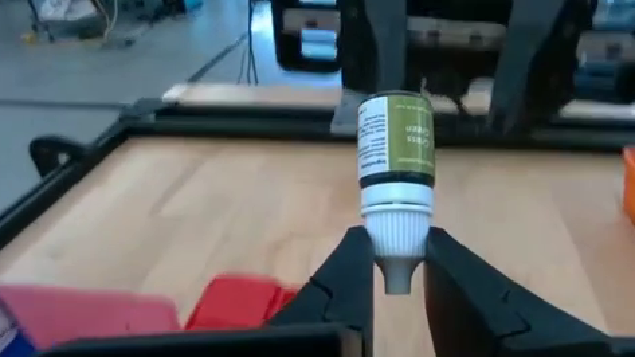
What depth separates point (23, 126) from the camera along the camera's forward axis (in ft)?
8.530

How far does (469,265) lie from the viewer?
81 mm

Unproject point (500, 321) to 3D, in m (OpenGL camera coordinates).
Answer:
(0.026, -0.021, -0.061)

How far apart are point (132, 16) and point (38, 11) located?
0.739m

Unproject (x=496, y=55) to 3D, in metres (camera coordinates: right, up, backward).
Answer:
(0.085, 0.058, -0.198)

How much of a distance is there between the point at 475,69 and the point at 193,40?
12.716 ft

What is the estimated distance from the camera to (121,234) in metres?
0.447

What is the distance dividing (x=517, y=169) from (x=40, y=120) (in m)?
2.856

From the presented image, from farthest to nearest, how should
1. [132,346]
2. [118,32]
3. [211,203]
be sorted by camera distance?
[118,32]
[211,203]
[132,346]

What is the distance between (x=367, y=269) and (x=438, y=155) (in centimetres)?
45.7

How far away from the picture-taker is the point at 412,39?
0.666 ft

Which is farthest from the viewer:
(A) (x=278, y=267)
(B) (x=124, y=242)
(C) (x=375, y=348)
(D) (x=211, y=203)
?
(D) (x=211, y=203)

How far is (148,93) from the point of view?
9.511ft

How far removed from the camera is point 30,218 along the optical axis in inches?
18.53

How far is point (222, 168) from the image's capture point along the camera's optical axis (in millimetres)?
529

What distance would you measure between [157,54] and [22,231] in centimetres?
338.5

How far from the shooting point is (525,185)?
1.486 ft

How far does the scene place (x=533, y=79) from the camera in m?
0.181

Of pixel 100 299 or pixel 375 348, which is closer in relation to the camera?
pixel 100 299

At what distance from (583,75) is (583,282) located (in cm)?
22.1

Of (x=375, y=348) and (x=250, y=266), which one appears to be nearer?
(x=375, y=348)

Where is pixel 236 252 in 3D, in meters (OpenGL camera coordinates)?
(-0.073, -0.068, -0.410)

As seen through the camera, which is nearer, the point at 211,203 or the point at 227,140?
the point at 211,203
